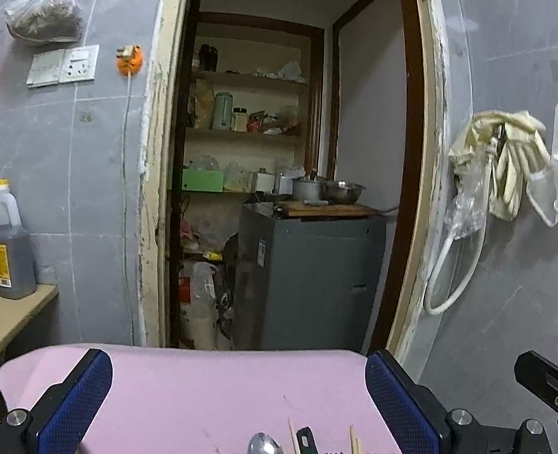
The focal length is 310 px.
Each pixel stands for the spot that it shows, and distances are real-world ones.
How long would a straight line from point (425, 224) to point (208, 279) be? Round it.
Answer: 45 in.
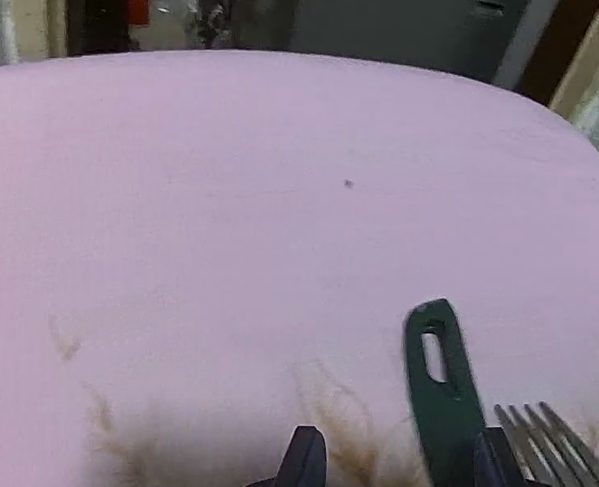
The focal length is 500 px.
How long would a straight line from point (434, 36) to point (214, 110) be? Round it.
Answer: 34 in.
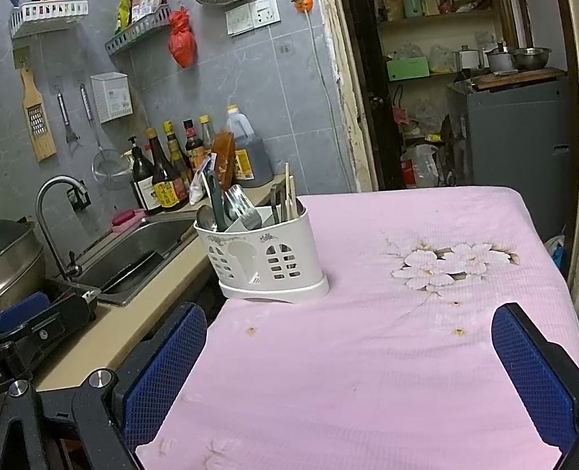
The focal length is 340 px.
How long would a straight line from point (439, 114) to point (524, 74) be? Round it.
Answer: 36 in.
